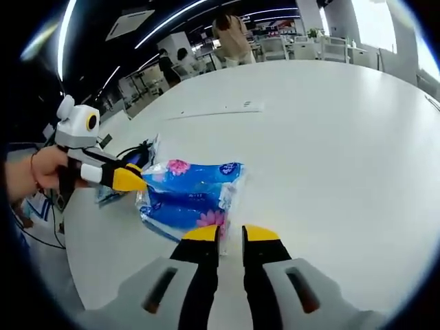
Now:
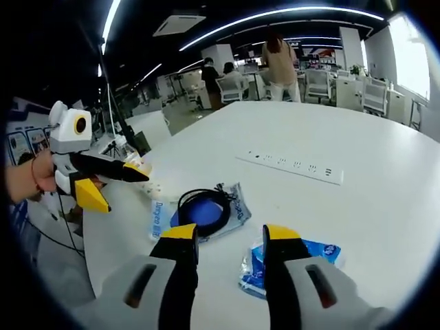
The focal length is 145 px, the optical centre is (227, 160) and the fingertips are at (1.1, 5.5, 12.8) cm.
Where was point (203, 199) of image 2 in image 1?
[134, 154]
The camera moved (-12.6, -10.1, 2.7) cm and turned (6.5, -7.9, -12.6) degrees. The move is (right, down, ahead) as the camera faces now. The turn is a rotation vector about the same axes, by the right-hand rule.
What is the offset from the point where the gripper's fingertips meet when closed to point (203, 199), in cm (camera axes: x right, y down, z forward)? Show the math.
Match in image 1: (134, 154)
Lens distortion: too large to triangulate
Depth by eye ≈ 29.6 cm
Right of the camera ≈ -5.2 cm
Down from the camera ≈ 8.3 cm
Offset = (right, down, depth) - fingertips = (-5.2, 8.3, 29.6) - (1.1, 5.5, 12.8) = (-6.3, 2.8, 16.8) cm
If I closed now, would that point be between the fingertips? no
